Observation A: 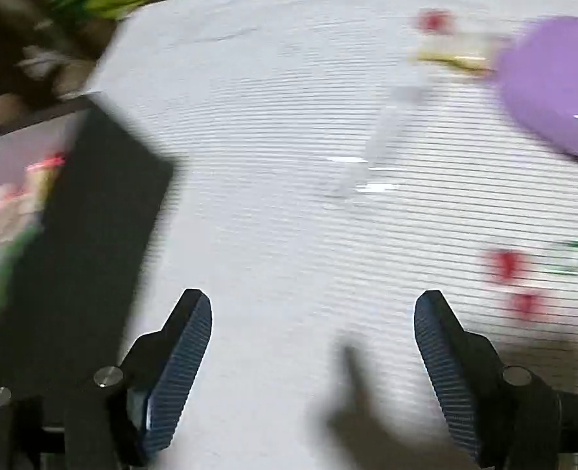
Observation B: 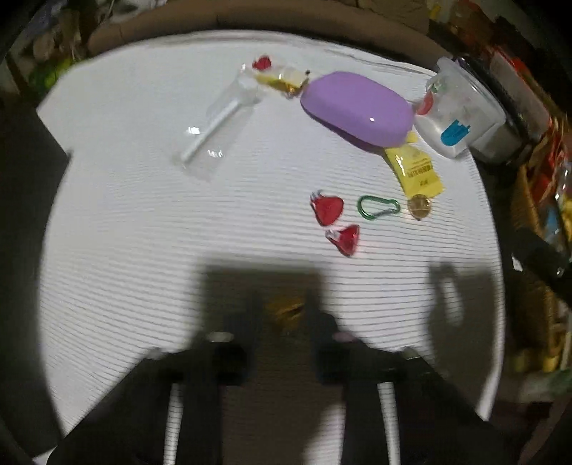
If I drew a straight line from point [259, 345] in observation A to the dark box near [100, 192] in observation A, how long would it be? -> About 0.163m.
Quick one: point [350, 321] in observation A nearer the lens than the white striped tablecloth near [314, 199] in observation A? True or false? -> true
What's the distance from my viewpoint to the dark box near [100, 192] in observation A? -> 0.281m from the camera.
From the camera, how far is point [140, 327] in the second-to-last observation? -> Depth: 0.309m.
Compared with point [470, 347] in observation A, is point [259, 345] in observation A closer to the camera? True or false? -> false
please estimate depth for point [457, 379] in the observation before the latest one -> Its depth is about 0.078m.
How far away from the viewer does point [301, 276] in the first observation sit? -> Depth: 0.268m.
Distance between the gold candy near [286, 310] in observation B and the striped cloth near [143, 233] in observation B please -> They're about 0.119m apart.
